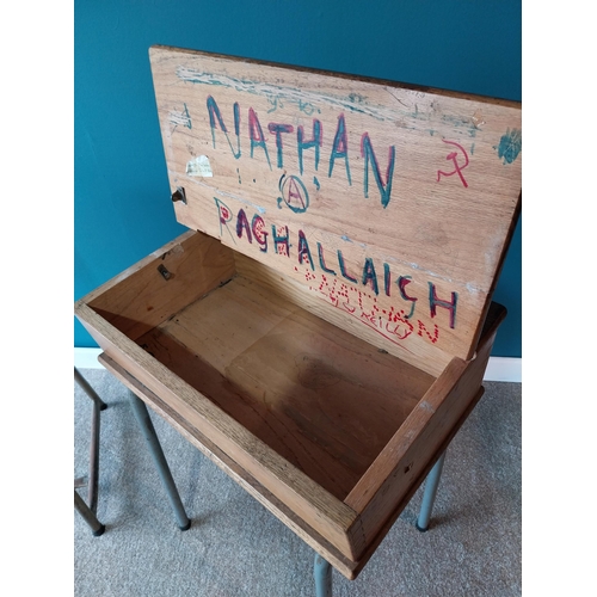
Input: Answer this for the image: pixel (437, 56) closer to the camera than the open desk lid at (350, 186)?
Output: nope
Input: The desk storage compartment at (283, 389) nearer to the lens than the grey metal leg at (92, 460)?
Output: yep
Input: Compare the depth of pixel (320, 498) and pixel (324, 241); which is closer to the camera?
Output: pixel (320, 498)
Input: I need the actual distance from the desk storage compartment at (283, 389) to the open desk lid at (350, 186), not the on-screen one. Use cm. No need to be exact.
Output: ~36 centimetres
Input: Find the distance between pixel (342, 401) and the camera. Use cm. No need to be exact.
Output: ~110 centimetres
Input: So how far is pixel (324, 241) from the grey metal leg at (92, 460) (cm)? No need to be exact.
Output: ~88 centimetres
